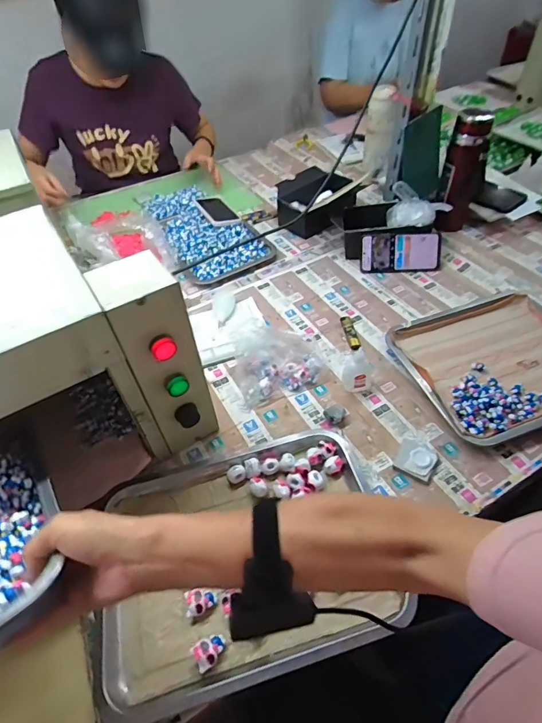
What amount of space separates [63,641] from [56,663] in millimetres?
19

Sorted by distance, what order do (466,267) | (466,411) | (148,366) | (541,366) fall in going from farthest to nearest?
(466,267)
(541,366)
(466,411)
(148,366)

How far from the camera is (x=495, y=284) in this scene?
0.759 metres

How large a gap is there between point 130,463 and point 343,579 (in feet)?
1.243

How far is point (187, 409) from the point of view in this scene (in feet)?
1.846

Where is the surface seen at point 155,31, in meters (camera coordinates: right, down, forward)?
(-0.450, -1.287, 1.601)

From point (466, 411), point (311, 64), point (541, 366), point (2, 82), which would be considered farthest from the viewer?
point (311, 64)

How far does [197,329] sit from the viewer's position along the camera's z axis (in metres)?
0.776

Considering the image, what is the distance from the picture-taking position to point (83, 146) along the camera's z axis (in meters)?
1.079

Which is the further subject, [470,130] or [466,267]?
[466,267]

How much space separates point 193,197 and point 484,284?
0.721 metres

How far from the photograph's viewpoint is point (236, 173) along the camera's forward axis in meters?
1.194

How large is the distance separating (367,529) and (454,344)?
510 millimetres

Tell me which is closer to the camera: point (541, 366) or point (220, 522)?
point (220, 522)

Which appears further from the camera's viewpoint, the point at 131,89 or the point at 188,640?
the point at 131,89

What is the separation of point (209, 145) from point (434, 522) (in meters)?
1.176

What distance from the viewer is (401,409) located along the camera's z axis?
64.0cm

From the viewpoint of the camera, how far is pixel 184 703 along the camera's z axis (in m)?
0.412

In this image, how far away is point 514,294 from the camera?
722 mm

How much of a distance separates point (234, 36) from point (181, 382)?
200.4cm

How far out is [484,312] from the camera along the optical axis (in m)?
0.735

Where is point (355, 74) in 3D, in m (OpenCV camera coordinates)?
(0.255, -0.867, 1.242)

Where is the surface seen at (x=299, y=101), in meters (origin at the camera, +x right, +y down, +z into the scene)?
(0.145, -1.307, 2.066)
